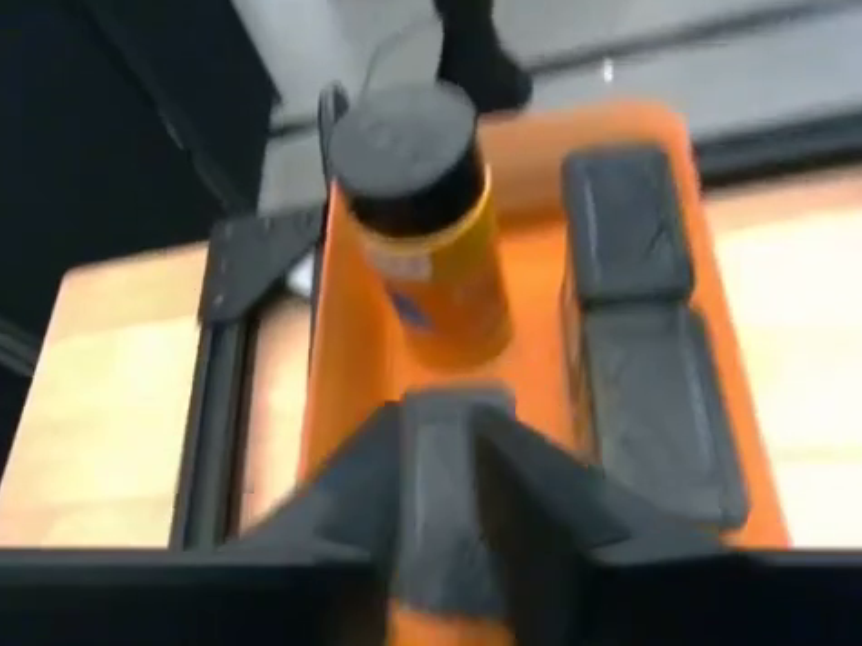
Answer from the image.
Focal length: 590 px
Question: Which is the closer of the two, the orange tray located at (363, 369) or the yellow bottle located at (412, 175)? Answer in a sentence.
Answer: Measured from the camera, the closer of the orange tray located at (363, 369) and the yellow bottle located at (412, 175) is the yellow bottle.

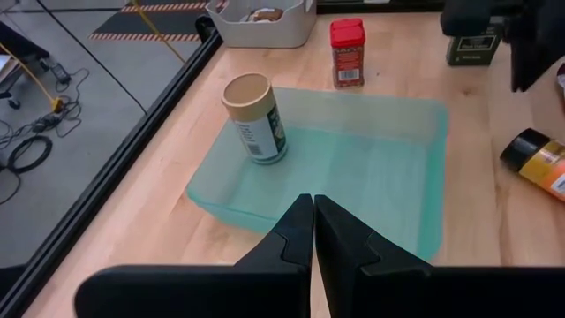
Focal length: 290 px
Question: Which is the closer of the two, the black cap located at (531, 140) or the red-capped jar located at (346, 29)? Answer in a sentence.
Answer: Measured from the camera, the closer of the black cap located at (531, 140) and the red-capped jar located at (346, 29) is the black cap.

